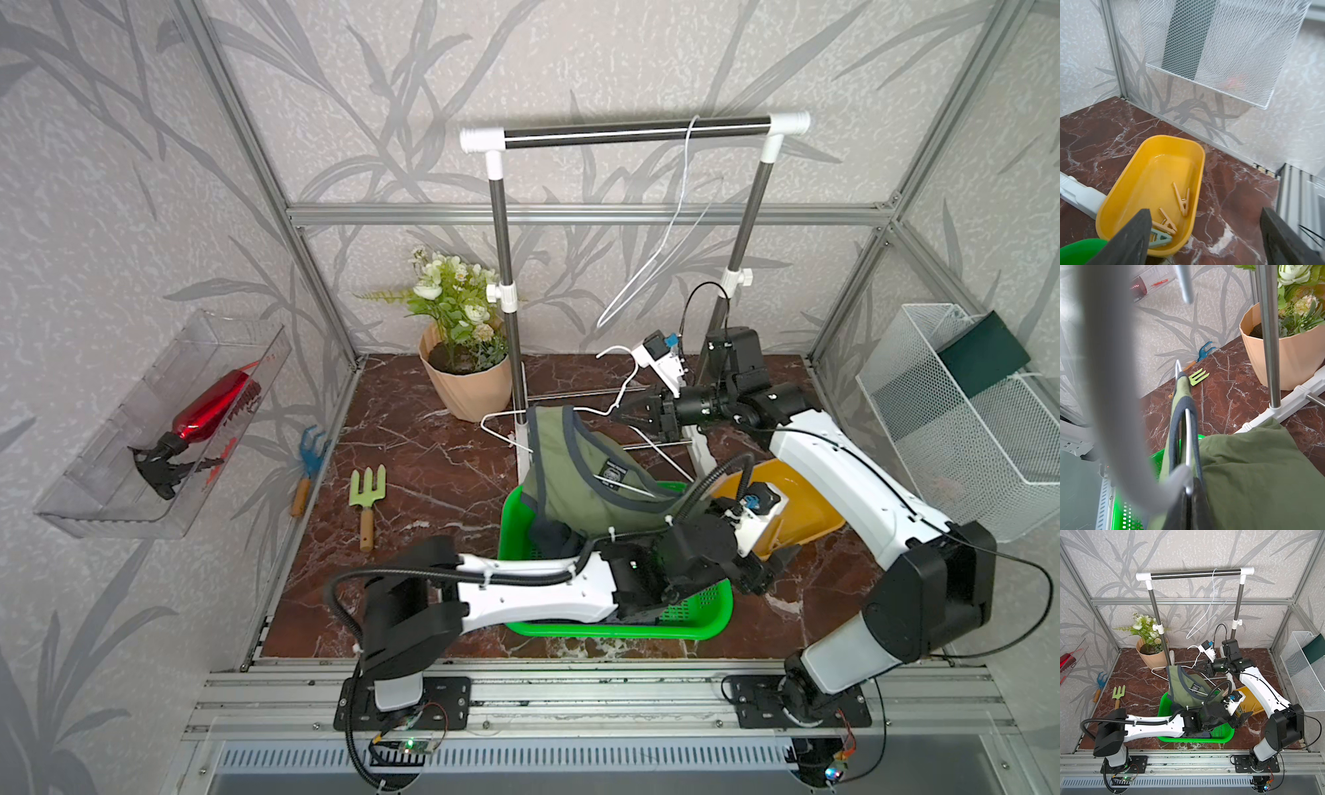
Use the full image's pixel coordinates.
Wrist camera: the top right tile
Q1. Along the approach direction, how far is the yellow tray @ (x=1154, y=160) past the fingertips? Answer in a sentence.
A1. The forward offset of the yellow tray @ (x=1154, y=160) from the gripper's fingertips along the tool axis is 27.4cm.

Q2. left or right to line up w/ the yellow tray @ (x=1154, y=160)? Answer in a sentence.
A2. To reach the yellow tray @ (x=1154, y=160), the hand has to go left.

